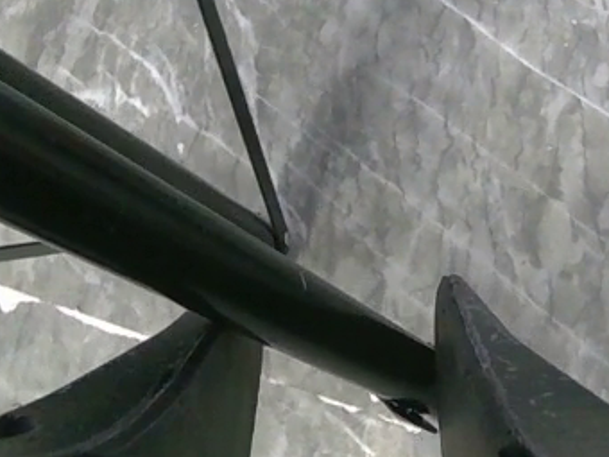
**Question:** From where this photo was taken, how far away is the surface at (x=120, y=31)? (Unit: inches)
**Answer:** 13.9 in.

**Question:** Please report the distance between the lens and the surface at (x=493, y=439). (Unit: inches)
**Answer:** 3.0 in.

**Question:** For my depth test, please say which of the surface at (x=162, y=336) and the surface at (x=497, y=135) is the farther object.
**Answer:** The surface at (x=497, y=135).

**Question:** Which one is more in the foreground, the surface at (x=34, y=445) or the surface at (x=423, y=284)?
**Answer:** The surface at (x=34, y=445).

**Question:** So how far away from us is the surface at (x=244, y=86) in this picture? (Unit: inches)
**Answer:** 13.1 in.

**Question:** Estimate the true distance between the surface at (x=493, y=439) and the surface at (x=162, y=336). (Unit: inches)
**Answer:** 2.0 in.

